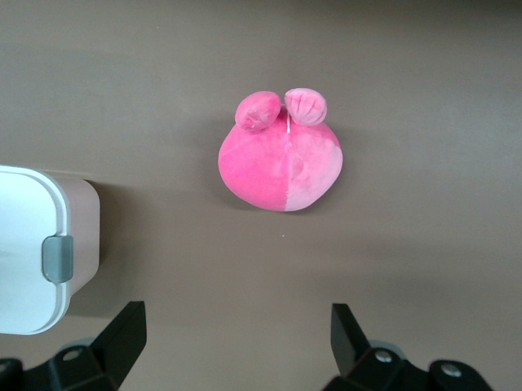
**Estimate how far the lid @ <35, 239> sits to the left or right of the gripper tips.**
left: 29.4 cm

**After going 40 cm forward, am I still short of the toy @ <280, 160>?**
nope

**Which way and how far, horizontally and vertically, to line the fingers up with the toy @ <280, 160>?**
right: 3.6 cm, up: 7.7 cm

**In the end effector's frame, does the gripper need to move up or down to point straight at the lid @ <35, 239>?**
down

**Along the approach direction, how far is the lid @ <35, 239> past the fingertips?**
approximately 26.0 cm

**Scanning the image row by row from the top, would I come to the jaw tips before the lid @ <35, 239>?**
nope

